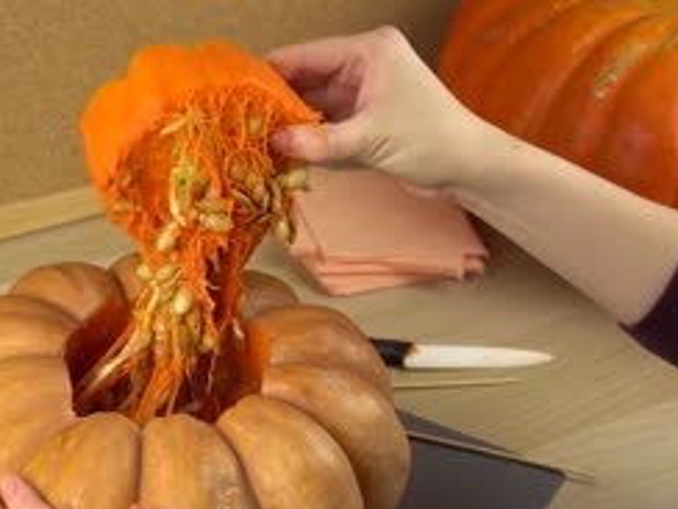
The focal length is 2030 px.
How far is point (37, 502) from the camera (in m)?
1.003
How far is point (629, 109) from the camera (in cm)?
132.9
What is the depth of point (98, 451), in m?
1.008
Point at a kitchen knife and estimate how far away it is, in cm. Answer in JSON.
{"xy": [454, 357], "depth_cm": 128.1}
